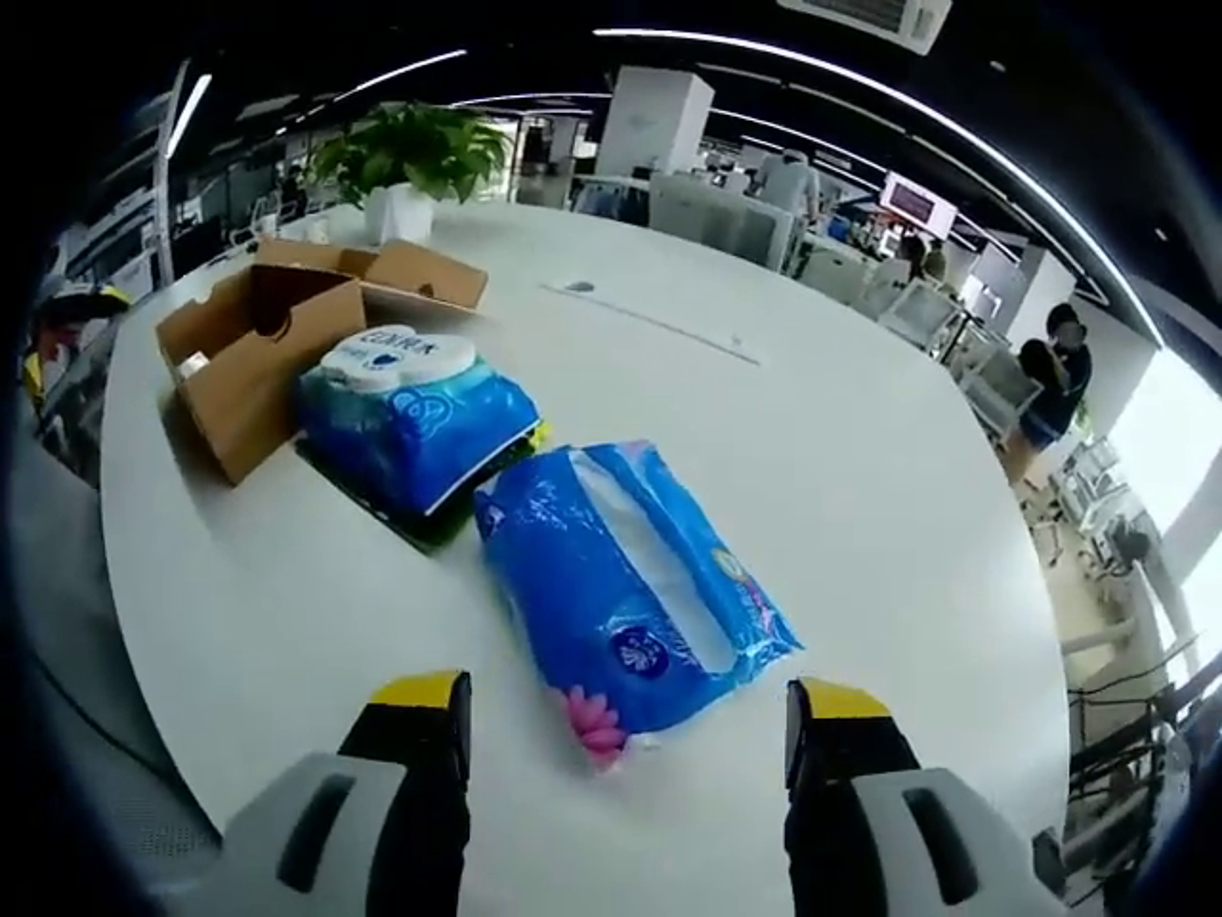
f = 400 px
closer to camera: the round white table at (802,440) or the blue soft tissue pack at (640,591)?
The blue soft tissue pack.
will need to grip the blue soft tissue pack at (640,591), how wide is it
8.4 centimeters.
Quick check: how far is the round white table at (802,440) from the blue soft tissue pack at (640,591)?
25.6 centimeters.
